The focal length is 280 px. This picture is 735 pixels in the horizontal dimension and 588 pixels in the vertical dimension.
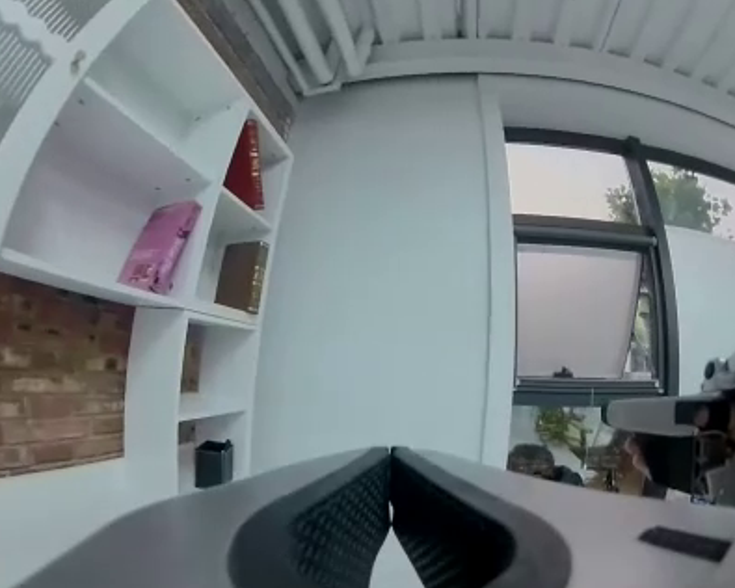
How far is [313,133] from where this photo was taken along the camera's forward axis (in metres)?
1.447

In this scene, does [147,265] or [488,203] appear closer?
[147,265]

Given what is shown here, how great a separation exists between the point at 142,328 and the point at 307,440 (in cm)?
74.6

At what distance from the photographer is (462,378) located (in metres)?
0.969

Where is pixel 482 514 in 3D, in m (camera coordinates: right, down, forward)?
(0.028, 0.055, 0.055)

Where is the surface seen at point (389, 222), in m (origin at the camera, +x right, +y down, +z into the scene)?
(0.094, -0.308, 1.190)

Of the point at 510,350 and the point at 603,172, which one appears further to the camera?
the point at 603,172

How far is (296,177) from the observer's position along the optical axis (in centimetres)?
138.7

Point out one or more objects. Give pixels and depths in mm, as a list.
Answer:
- pink book [160,246]: 563 mm

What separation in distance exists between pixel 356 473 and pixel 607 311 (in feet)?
5.901

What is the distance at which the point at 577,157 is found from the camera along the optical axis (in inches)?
54.69

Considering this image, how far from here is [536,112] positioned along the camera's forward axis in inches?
52.92

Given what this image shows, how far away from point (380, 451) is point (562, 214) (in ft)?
5.620

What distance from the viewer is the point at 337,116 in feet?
4.717

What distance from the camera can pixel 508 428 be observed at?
877 millimetres

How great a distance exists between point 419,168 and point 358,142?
36.7 centimetres

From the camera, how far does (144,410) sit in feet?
1.874

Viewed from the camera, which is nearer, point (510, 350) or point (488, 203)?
point (510, 350)
